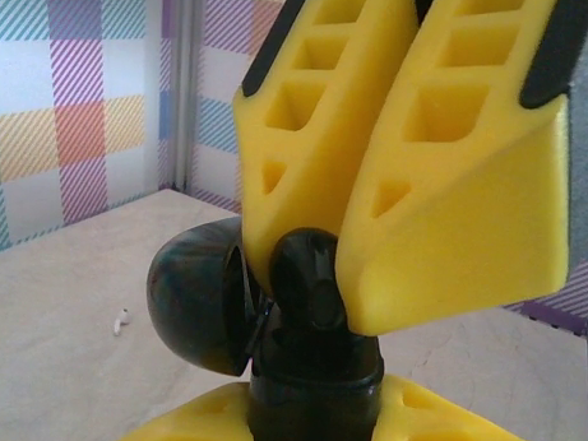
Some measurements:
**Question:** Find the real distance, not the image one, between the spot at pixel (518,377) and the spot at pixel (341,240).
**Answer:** 57.4 centimetres.

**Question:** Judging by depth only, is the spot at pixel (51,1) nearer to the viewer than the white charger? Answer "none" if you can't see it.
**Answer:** none

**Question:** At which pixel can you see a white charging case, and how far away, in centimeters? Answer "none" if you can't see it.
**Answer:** none

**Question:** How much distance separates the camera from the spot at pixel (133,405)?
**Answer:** 44.8 centimetres.

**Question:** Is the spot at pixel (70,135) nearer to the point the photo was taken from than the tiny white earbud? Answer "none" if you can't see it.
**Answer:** No.

